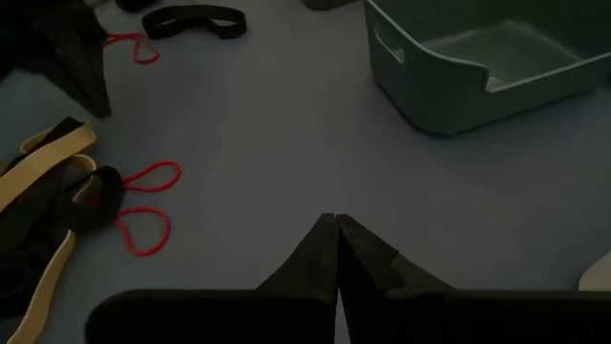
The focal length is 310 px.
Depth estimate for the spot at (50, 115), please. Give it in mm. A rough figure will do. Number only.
318
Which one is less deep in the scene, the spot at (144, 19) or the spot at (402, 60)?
spot at (402, 60)
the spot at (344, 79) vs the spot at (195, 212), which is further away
spot at (344, 79)
